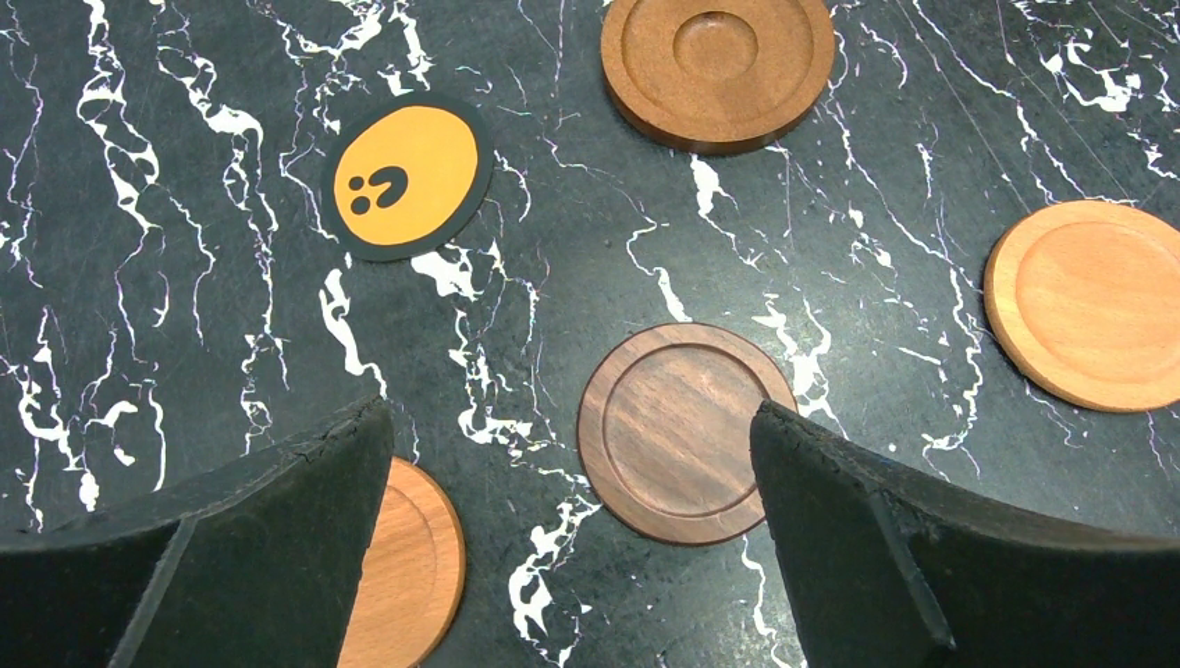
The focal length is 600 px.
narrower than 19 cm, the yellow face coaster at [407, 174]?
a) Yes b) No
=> a
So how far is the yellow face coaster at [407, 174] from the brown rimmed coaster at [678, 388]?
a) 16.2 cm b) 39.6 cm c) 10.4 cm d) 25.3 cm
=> a
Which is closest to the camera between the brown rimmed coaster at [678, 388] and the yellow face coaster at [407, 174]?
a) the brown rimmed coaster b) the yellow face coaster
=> a
